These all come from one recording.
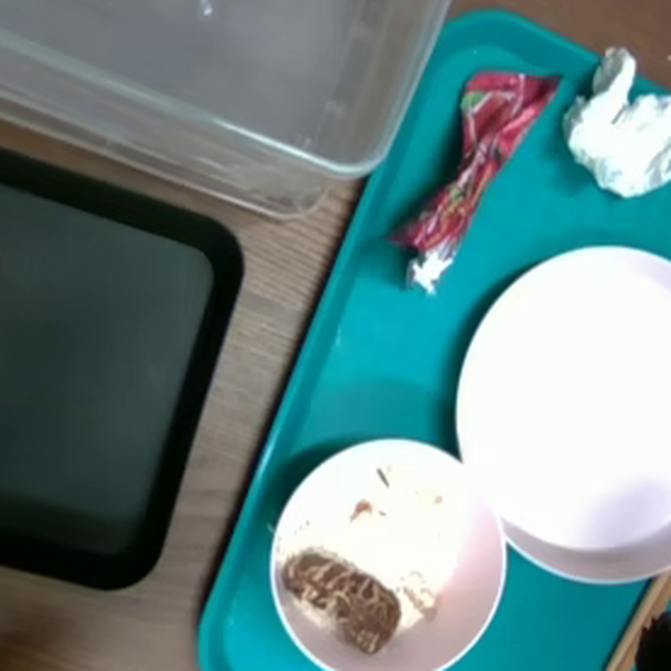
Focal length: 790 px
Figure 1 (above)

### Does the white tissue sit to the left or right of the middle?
right

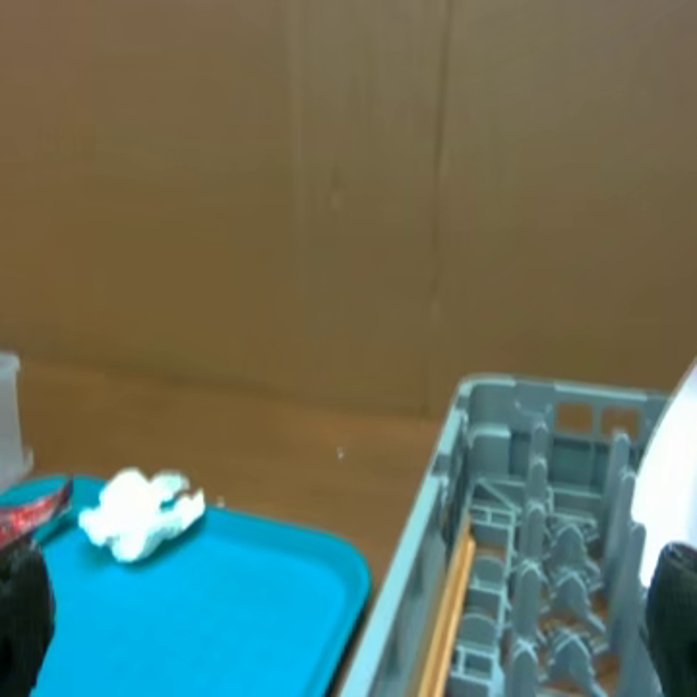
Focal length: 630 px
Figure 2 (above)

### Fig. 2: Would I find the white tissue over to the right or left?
left

